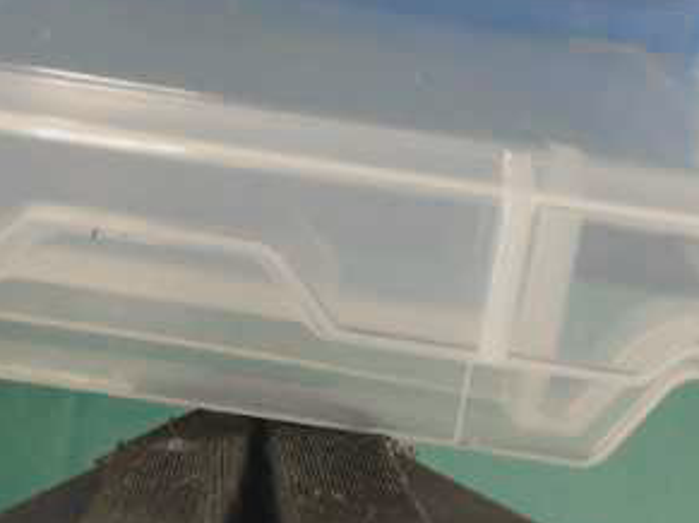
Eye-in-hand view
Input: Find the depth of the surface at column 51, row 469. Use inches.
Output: 11.0 inches
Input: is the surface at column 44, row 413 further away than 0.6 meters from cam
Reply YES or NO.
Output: NO
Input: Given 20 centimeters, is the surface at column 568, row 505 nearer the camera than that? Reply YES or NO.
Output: NO
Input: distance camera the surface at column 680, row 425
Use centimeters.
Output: 28.7 centimeters
